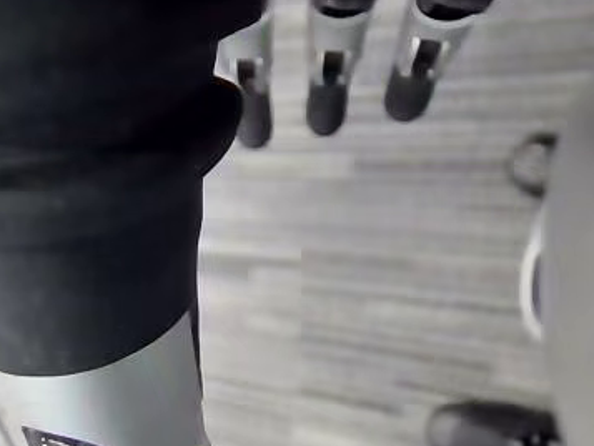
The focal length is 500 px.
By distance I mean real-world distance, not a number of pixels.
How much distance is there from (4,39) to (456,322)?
0.630m

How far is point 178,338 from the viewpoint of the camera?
0.246 ft

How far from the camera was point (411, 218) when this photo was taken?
0.630 meters

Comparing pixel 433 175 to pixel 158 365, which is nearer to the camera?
pixel 158 365

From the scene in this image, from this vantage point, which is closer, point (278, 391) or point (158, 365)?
point (158, 365)

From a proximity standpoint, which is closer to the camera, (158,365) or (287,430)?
(158,365)

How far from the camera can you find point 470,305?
612 mm

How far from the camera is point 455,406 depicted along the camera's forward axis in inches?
24.75

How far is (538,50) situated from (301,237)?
36.4 cm

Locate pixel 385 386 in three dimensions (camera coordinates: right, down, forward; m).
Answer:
(0.111, 0.205, 0.657)

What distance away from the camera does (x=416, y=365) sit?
0.641m

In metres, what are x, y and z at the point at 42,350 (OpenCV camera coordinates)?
(-0.031, 0.015, 0.061)

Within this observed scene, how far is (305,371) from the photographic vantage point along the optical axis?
0.695 m

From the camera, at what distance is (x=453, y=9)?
0.107 metres

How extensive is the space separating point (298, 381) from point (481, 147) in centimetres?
38.7

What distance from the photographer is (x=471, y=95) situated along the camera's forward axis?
1.951 feet

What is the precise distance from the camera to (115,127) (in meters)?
0.054

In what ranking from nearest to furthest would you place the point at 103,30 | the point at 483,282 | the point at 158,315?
the point at 103,30
the point at 158,315
the point at 483,282

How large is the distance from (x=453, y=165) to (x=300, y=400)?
0.370 meters

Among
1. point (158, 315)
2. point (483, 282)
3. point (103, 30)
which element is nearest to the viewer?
point (103, 30)

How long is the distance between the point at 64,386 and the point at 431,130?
0.599 metres

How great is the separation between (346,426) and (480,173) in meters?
0.365

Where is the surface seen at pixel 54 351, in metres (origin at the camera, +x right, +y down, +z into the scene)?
(-0.029, 0.015, 0.062)
